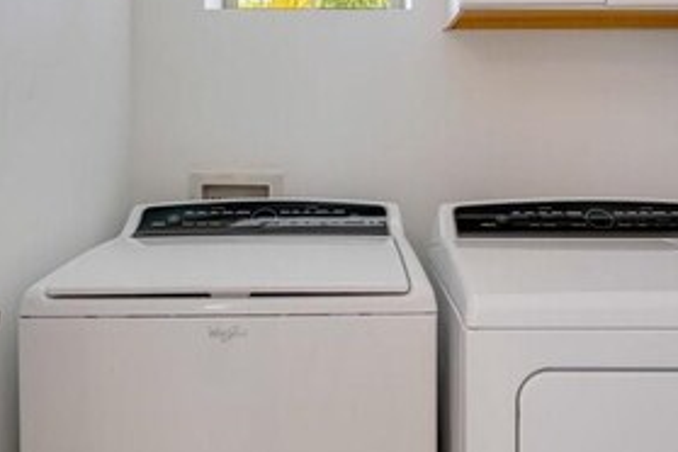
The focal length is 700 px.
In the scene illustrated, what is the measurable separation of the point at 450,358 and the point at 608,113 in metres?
1.11

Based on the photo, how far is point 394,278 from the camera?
4.11ft

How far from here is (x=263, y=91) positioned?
201 centimetres

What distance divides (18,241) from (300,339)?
1.81 feet

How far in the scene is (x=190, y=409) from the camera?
118 cm

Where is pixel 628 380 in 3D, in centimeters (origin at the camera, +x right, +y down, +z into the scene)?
(44, 23, 107)

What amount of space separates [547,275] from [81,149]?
107cm

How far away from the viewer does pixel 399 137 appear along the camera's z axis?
6.65ft

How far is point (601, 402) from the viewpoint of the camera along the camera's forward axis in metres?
1.07

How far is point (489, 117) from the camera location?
6.61ft

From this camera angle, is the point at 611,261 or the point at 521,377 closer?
the point at 521,377

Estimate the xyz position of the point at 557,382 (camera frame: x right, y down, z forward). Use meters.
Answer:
(0.34, 0.24, 1.08)

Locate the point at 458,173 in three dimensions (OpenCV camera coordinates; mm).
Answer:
(355, -159, 2033)

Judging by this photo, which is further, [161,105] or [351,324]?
[161,105]

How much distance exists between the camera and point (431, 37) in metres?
2.00

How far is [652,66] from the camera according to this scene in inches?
78.5

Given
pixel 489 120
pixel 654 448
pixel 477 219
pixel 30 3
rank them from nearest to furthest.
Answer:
pixel 654 448
pixel 30 3
pixel 477 219
pixel 489 120

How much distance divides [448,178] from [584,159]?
1.34 ft

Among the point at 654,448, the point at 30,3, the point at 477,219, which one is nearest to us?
the point at 654,448

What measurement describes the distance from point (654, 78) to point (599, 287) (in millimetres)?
1143

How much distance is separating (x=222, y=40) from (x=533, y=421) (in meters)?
1.40

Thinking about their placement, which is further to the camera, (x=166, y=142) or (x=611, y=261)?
(x=166, y=142)

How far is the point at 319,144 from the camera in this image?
6.63 ft
